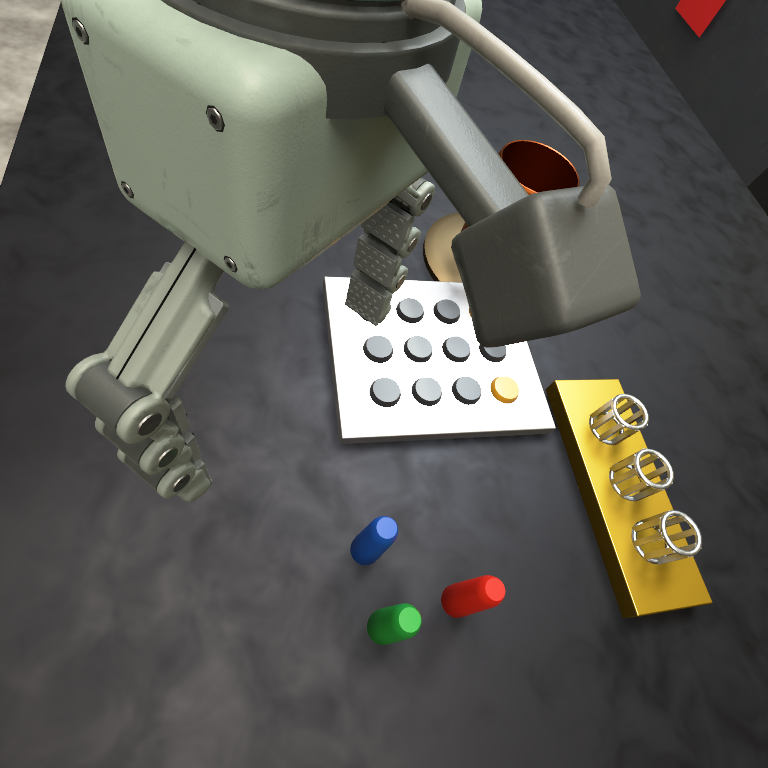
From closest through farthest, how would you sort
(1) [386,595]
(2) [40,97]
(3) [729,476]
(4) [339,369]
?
1. (1) [386,595]
2. (4) [339,369]
3. (3) [729,476]
4. (2) [40,97]

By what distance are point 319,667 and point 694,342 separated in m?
0.715

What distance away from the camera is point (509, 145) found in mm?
613

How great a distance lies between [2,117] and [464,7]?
2.401m

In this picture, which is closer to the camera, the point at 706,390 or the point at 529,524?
the point at 529,524

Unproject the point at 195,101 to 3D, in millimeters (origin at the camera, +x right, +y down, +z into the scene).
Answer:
(-32, -49, 83)

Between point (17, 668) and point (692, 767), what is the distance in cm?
61.0

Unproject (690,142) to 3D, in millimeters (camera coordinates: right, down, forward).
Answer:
(693, -546, 1091)

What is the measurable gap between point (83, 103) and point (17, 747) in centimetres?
78.8

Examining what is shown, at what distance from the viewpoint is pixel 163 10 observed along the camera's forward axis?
0.081m

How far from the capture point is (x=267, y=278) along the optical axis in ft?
0.368

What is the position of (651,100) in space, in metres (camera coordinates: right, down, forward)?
(0.638, -0.676, 1.150)

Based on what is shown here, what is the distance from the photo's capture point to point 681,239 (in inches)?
35.19

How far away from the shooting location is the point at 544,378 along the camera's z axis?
2.152 feet

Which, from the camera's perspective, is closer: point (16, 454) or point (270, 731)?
point (270, 731)

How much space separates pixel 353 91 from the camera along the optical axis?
8.9 cm

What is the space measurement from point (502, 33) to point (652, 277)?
0.747 m

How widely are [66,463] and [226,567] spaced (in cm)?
18.6

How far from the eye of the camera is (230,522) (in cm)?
47.5

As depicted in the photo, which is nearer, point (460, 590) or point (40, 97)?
point (460, 590)

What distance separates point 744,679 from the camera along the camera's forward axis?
0.516 m

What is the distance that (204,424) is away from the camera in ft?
1.696

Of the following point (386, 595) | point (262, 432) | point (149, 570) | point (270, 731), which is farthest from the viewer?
point (262, 432)
